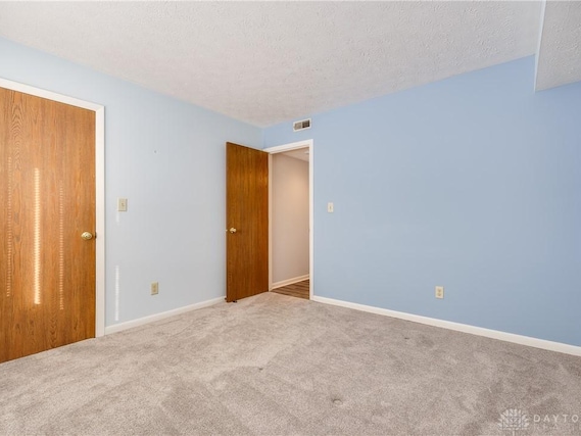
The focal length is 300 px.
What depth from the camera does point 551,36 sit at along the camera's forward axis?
70.8 inches

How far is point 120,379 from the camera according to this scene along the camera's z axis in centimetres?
194

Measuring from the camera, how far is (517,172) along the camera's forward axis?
8.44 feet

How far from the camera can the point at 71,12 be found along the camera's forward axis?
1905 mm

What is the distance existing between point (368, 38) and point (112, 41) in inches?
75.7

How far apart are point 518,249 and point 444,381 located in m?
1.38

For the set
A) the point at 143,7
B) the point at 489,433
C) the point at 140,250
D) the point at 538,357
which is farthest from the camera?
the point at 140,250

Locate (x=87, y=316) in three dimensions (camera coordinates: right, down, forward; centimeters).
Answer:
(-179, 86, 258)

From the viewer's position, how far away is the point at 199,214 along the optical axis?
354 centimetres

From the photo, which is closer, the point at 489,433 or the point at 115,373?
the point at 489,433

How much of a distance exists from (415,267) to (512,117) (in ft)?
5.20

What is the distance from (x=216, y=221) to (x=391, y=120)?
7.75ft

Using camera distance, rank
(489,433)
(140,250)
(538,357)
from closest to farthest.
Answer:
1. (489,433)
2. (538,357)
3. (140,250)

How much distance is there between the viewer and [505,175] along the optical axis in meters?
2.62

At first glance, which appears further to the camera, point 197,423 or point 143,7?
point 143,7

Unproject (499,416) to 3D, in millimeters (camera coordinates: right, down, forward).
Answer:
(1124, 1065, 1620)

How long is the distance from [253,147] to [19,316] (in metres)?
3.14

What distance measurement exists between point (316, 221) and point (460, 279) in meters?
1.73

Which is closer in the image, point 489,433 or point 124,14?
point 489,433

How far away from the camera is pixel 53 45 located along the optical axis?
2261 millimetres

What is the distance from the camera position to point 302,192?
5.33m

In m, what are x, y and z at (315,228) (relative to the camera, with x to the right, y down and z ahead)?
(0.32, 0.13, 3.89)

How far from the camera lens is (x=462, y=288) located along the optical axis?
9.28 ft
